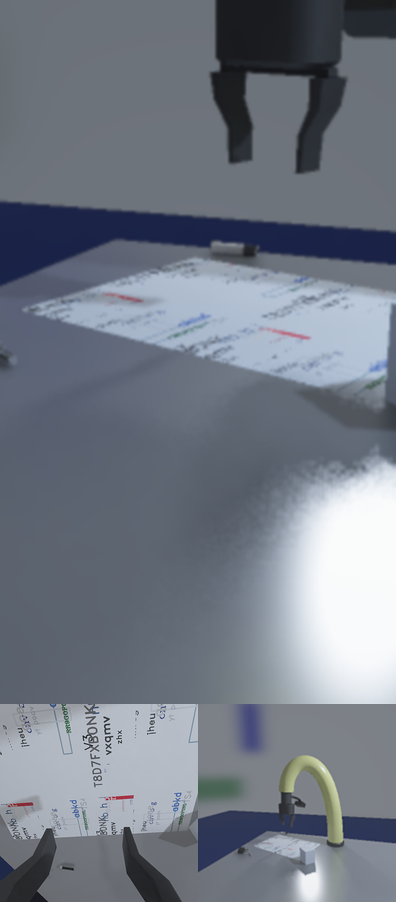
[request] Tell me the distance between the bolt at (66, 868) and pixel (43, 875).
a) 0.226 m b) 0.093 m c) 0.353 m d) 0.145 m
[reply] a
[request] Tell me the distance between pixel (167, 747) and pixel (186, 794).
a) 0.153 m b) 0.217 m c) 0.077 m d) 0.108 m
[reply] c
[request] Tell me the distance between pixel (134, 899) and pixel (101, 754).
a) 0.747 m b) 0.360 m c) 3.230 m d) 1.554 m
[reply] b
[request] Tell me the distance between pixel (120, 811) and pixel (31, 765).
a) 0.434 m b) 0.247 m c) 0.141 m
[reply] c
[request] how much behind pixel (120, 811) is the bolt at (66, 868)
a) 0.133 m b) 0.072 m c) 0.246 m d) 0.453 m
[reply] b
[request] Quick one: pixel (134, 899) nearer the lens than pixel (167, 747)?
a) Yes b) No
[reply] b
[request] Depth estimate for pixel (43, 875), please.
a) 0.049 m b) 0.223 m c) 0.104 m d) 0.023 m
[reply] c
